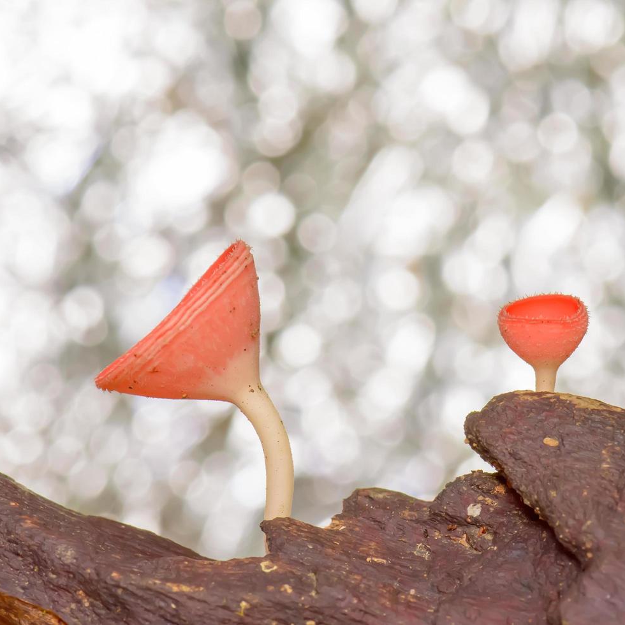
How far does the funnel-shaped orange mushroom near (214, 361) lie from the point of view of this shot? Round it.
Answer:
Roughly 15 cm.
Estimate how far from the lens the pale white stem near (270, 448) is. Round it.
Answer:
Roughly 16 cm.
